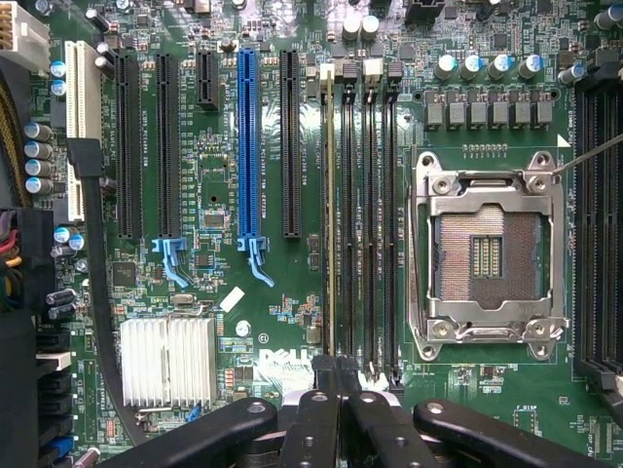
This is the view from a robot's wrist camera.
- the depth at the point at <451, 33>? Answer in cm.
= 18.8
- depth from camera for the point at <490, 365>
Answer in cm.
= 19.0
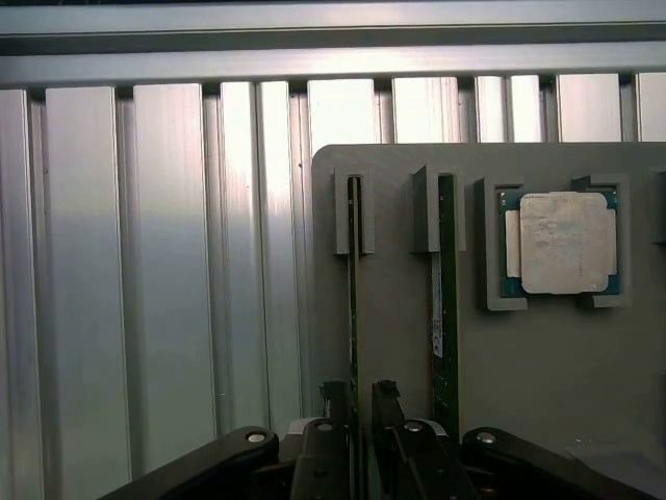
- the depth at the point at <287, 469>? Answer in cm.
= 9.4
- depth from camera for the point at <42, 56>
Answer in cm.
= 18.6
